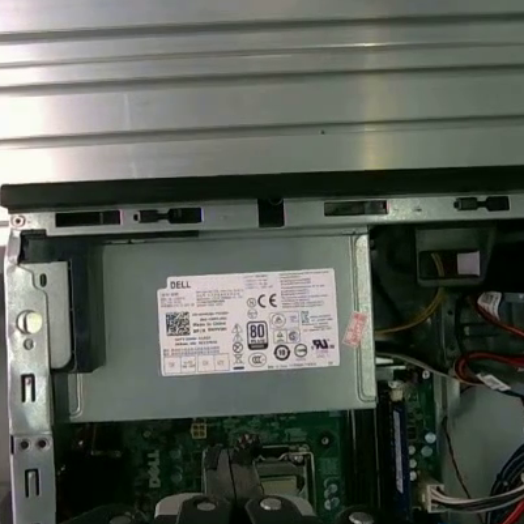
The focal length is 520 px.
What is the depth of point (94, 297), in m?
0.216
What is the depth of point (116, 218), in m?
0.212
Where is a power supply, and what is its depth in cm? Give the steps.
Location: (224, 327)
Edge pixels: (43, 318), (369, 301)
Apparent span = √((369 − 43)² + (318 − 301)²) = 326 px
Actual span ≈ 13.7 cm
Distance = focal length × actual span ÷ apparent span = 520 × 13.7 ÷ 326 = 21.9 cm
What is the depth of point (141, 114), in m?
0.382
